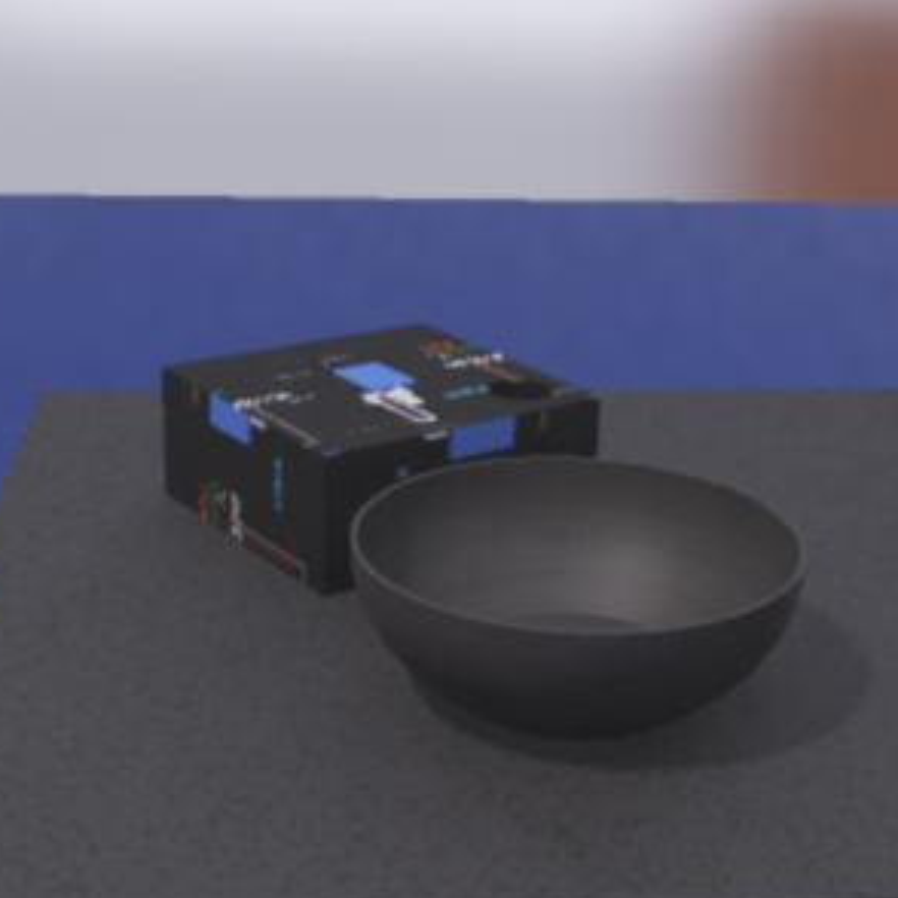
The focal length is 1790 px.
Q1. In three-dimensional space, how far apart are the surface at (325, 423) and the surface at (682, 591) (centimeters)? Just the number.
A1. 18.4

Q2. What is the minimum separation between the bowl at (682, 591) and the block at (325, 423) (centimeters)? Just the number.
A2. 3.6

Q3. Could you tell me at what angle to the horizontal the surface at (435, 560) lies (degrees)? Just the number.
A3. 57

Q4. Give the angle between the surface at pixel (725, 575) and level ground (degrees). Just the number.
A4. 58

